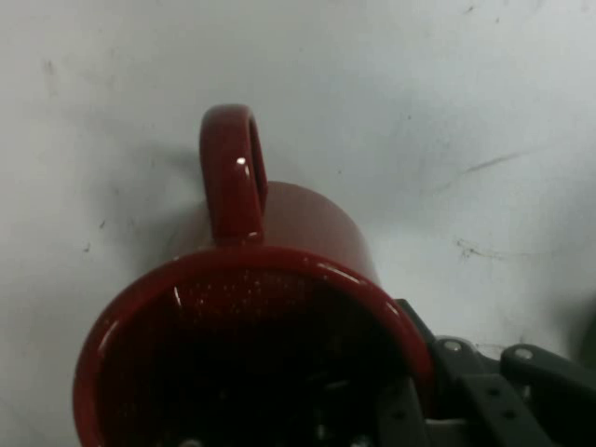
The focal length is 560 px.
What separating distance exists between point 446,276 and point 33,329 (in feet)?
0.606

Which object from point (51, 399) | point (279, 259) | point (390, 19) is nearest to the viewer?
point (279, 259)

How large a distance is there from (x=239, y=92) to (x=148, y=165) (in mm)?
50

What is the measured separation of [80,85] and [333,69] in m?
0.105

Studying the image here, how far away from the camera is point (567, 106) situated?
0.769ft

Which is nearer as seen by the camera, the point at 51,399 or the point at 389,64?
the point at 389,64

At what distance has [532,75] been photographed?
233mm

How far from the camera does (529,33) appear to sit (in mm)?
230

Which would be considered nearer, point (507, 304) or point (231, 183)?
point (231, 183)

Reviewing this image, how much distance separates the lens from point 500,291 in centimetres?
24.8

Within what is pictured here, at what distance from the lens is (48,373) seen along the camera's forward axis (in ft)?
0.845

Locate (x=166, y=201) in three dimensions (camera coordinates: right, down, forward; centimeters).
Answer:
(-5.7, -0.9, 24.4)

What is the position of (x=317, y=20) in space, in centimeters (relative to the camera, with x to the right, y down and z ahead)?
(0.7, -8.2, 23.1)

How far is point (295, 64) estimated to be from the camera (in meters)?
0.234

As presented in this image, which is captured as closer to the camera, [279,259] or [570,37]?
[279,259]

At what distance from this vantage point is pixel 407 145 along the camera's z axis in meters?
0.238

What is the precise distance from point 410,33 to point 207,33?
83mm

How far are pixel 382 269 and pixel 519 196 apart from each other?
6.5cm

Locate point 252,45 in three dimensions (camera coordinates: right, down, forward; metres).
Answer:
(-0.019, -0.073, 0.233)

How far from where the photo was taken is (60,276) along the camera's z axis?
0.820ft

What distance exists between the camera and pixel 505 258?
245 mm

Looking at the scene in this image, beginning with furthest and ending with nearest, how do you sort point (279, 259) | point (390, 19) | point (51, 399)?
point (51, 399) > point (390, 19) > point (279, 259)

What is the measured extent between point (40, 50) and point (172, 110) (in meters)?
0.059
